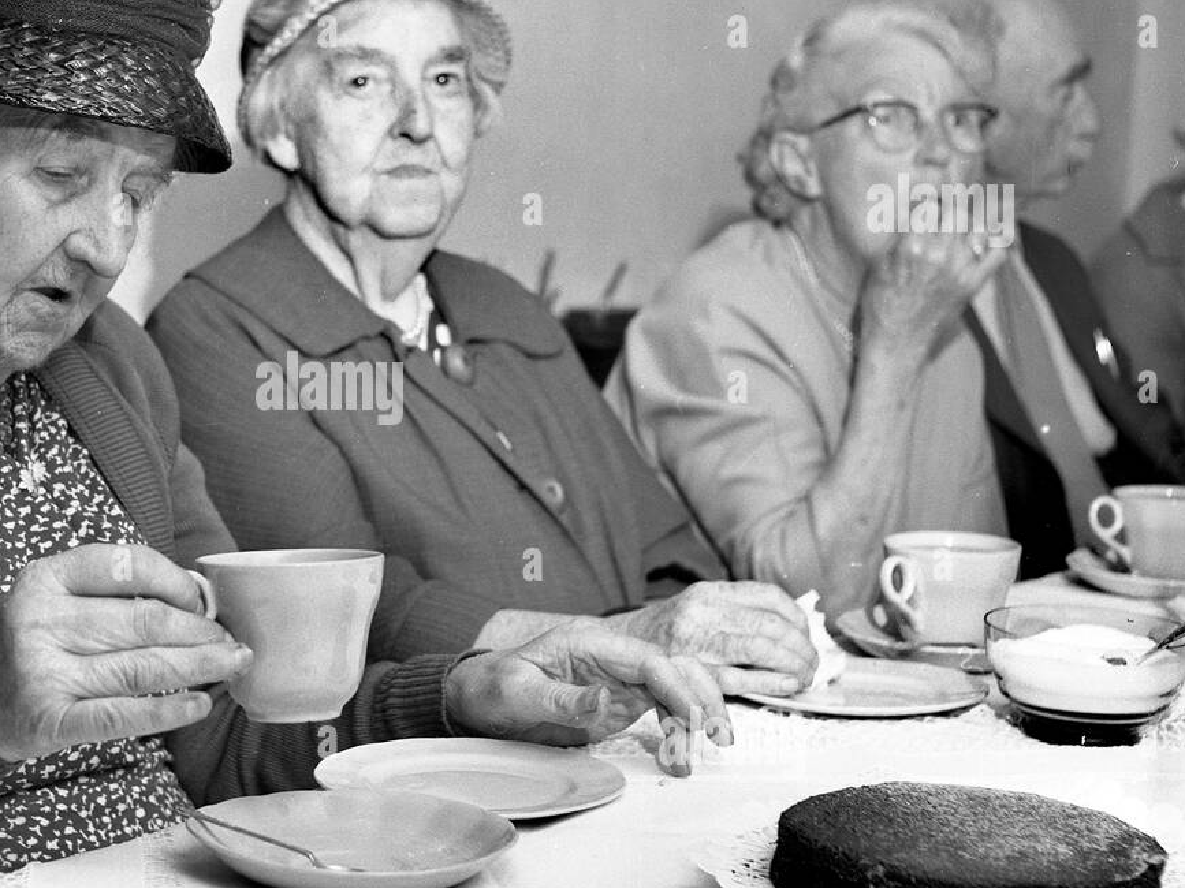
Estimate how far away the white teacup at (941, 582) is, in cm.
175.0
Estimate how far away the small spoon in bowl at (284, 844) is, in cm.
103.3
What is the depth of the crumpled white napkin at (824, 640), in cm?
166.1
